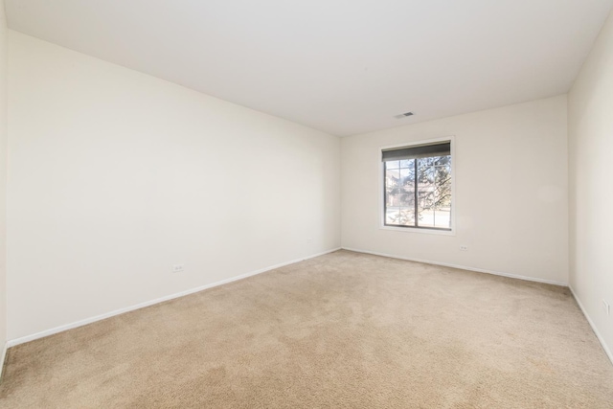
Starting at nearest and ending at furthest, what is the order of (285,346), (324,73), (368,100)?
(285,346) → (324,73) → (368,100)

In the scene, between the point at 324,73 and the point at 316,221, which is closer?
the point at 324,73

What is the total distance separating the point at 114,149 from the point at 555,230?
5648 mm

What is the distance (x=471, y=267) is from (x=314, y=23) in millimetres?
4268

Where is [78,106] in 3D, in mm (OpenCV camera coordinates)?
(-2227, -953, 2498)

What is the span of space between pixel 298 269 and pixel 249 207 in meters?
1.35

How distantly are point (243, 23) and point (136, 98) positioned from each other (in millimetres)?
1613

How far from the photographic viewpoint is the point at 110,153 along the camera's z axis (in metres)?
2.70

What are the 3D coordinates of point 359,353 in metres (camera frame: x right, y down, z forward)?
(0.42, 1.18, 2.03)

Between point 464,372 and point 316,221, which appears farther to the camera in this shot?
point 316,221

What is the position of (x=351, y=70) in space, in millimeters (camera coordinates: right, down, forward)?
(509, -1500, 2865)

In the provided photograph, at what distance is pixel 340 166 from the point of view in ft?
19.5

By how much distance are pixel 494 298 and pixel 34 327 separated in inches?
188

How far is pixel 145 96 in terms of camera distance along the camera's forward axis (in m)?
2.94

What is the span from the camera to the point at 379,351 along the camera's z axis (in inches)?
81.3

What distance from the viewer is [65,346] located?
2166 millimetres

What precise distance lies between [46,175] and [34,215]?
36cm

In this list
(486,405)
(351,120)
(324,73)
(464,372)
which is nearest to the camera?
(486,405)

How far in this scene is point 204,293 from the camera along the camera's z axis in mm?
3336

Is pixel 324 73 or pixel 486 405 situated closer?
pixel 486 405

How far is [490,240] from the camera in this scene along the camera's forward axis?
408 centimetres

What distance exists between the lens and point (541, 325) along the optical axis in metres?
2.46

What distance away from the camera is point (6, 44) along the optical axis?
209cm
